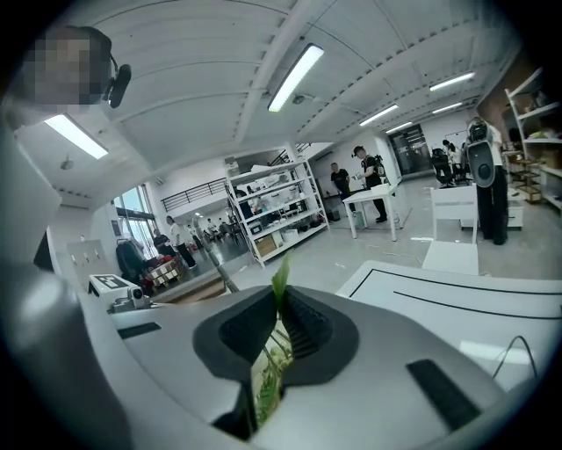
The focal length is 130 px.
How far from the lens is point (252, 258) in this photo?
9.859ft

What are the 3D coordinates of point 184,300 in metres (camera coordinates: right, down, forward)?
(-1.854, 1.485, 1.975)

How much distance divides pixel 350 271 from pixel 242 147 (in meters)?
3.30

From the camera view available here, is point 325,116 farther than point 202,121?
Yes

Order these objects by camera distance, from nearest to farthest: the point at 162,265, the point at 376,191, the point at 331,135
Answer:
1. the point at 376,191
2. the point at 162,265
3. the point at 331,135

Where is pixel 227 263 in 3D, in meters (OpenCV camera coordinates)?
(-1.214, 0.916, 2.776)

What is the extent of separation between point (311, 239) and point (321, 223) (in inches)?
22.74

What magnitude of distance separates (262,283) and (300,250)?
106.9 centimetres

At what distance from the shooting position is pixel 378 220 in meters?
2.48

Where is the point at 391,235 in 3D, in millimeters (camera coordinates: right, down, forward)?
(1786, 223, 1804)

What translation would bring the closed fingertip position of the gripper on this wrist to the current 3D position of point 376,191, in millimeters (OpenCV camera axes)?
(1399, -515, 1586)

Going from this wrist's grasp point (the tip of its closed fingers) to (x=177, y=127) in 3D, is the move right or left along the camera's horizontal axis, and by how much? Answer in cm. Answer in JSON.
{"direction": "left", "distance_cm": 169.5}

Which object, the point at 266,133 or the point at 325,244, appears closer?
the point at 325,244

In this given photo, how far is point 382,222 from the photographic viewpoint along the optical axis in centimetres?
237.5

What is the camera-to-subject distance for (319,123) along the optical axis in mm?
2899

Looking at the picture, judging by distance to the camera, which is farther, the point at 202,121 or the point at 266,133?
the point at 266,133

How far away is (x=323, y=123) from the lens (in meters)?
3.21

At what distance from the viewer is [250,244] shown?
9.126 ft

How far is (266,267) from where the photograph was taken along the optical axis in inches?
98.94

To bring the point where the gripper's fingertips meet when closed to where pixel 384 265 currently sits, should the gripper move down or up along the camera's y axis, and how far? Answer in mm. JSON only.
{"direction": "down", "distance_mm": 105}

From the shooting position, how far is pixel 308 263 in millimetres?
2124

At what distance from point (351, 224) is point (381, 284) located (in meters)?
2.12

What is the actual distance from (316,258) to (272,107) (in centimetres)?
252.1

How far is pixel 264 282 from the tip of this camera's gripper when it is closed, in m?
2.15

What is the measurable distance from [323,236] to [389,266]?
2630 mm

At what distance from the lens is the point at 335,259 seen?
191.3 centimetres

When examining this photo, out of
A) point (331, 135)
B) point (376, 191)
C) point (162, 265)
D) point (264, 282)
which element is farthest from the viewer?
point (331, 135)
